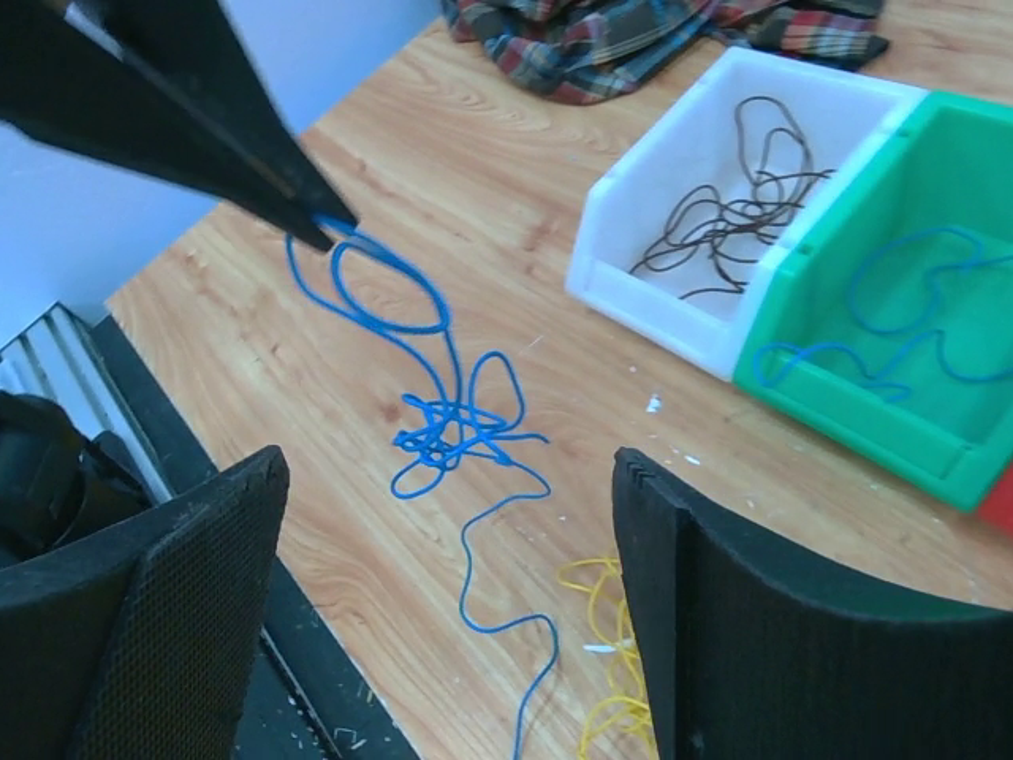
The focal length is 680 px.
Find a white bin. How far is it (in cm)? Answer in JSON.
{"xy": [850, 106], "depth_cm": 38.1}
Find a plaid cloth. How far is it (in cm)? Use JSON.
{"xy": [580, 48], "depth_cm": 55.8}
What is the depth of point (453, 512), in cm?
40.9
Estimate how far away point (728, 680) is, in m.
0.081
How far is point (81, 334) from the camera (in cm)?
65.5
